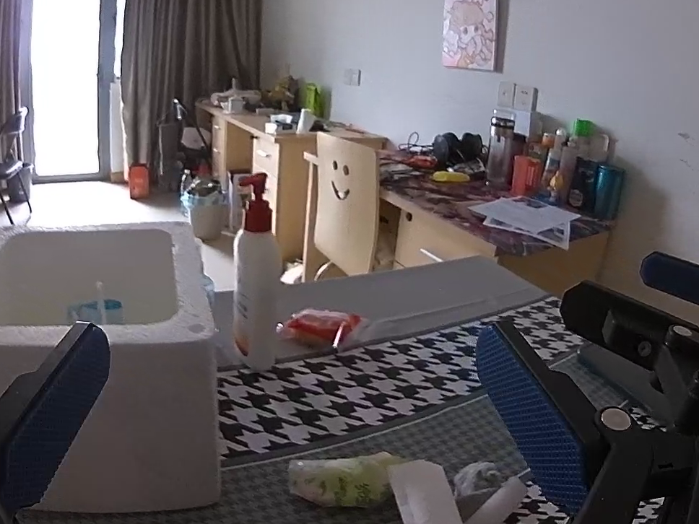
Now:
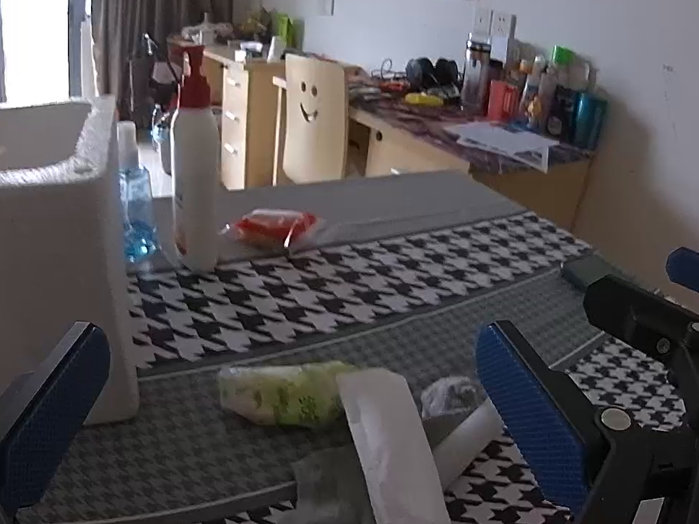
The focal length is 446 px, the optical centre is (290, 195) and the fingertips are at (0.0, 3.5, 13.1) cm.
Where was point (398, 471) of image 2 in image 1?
out of view
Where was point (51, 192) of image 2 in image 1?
[173, 348]
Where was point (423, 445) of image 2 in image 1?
[456, 519]
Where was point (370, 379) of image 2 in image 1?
[415, 469]
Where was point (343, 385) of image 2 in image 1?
[392, 475]
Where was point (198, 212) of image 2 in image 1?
[261, 323]
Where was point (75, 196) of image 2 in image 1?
[191, 351]
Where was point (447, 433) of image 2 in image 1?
[475, 509]
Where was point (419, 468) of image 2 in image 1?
out of view
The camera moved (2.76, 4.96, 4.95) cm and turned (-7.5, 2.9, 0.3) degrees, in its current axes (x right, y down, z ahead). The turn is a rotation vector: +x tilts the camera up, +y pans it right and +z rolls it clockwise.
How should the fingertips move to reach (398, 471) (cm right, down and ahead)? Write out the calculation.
In image 1: out of view, so can't triangulate
Depth by eye ≈ 17.0 cm
Right of the camera ≈ 4.9 cm
Down from the camera ≈ 12.5 cm
From the fingertips = (right, down, depth) - fingertips = (4.9, 12.5, 17.0) - (0.0, 3.5, 13.1) = (4.9, 9.0, 3.9) cm
Between the fingers? no
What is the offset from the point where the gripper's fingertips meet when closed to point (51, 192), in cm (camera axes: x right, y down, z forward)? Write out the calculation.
In image 1: (173, 348)
Lens distortion: too large to triangulate
Depth by eye ≈ 15.9 cm
Right of the camera ≈ -9.5 cm
Down from the camera ≈ -0.1 cm
From the fingertips = (right, down, depth) - fingertips = (-9.5, -0.1, 15.9) - (0.0, 3.5, 13.1) = (-9.5, -3.6, 2.8) cm
Between the fingers? no
